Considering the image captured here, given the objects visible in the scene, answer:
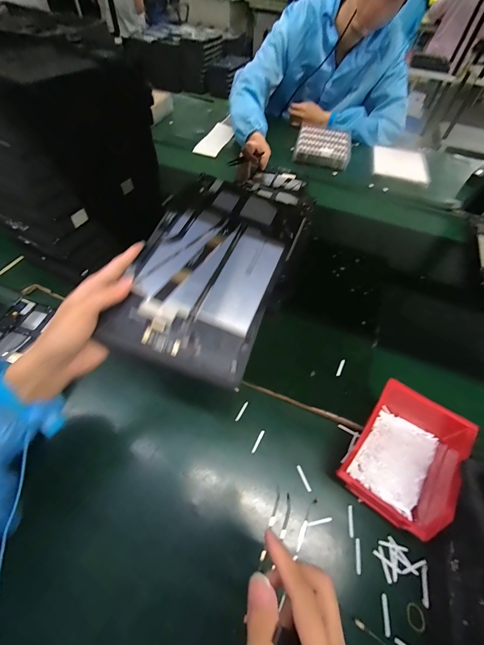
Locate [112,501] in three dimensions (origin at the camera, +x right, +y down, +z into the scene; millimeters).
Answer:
(-168, 233, 353)

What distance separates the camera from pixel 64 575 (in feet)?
1.017

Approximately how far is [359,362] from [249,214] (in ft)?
0.942

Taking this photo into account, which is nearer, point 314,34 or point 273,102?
point 314,34

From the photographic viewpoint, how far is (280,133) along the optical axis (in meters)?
1.128

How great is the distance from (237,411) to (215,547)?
0.161 metres

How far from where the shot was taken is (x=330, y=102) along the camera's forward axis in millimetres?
1023

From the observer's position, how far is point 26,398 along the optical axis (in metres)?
0.250

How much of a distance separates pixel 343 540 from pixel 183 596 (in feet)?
0.646

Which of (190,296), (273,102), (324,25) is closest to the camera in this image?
(190,296)

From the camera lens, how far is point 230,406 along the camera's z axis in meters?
0.406

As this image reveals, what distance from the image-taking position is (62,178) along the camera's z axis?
1.162 ft

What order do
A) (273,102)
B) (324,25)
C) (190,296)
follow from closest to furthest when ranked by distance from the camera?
(190,296), (324,25), (273,102)

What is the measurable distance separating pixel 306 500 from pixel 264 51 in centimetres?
125.2

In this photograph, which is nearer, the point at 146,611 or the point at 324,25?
the point at 146,611

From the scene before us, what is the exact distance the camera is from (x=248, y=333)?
0.264m

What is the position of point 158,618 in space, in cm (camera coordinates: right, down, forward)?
(-9.3, 33.0, 30.2)

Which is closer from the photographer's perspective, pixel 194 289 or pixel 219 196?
pixel 194 289

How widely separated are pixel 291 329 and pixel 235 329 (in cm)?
22.7

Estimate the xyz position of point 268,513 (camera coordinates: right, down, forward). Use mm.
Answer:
(33, 237, 337)

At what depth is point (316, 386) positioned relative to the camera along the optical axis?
42.1 cm

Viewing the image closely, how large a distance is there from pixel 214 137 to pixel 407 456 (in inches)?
40.32

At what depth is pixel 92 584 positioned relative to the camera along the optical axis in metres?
0.314
